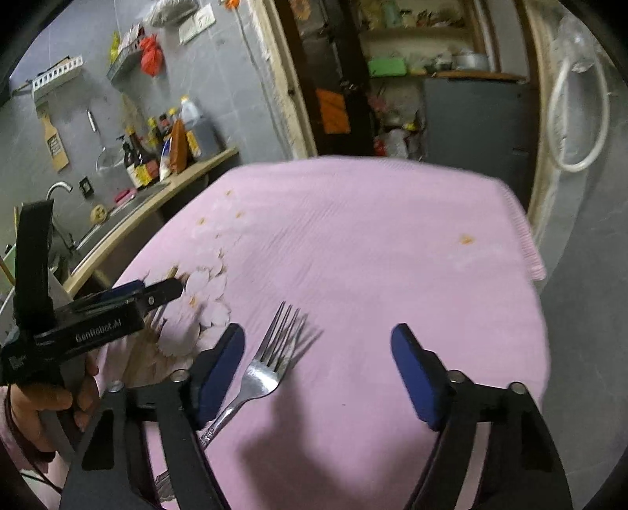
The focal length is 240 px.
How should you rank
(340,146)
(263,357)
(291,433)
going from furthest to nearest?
(340,146) → (263,357) → (291,433)

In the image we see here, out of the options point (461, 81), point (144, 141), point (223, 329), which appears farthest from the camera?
point (144, 141)

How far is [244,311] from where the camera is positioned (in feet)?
0.589

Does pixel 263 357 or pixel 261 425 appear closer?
pixel 261 425

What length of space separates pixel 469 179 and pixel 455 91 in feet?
2.246

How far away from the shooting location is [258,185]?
1.113 ft

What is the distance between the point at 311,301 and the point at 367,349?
56 mm

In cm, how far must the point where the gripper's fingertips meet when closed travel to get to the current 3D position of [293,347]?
2.9

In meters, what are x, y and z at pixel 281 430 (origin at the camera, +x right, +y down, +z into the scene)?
(-0.019, 0.090, 0.108)

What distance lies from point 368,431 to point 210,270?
0.203 meters

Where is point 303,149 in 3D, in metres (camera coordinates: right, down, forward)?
(-0.035, -0.340, 0.654)

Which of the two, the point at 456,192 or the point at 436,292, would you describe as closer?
the point at 436,292

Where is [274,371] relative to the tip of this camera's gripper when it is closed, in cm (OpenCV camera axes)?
(-2.7, 2.9, 0.8)

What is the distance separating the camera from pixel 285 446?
101mm

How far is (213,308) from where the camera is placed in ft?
0.620

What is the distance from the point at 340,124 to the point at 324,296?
4.618 ft

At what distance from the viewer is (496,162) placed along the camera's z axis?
682 mm

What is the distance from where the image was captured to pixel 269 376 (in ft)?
0.443

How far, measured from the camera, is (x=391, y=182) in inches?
10.47

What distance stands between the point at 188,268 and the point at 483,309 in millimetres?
279

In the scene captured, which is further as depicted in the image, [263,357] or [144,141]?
[144,141]

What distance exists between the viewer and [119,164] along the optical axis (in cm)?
71.7

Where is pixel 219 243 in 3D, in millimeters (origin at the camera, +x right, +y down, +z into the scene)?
(-110, -25, 261)

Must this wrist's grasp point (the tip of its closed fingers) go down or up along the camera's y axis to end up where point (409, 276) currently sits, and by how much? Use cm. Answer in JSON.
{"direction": "up", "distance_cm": 2.8}

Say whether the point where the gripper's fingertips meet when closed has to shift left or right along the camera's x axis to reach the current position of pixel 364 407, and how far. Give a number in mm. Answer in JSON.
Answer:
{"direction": "right", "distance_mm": 24}

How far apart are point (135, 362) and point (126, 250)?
58.9 cm

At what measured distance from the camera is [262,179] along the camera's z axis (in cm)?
35.1
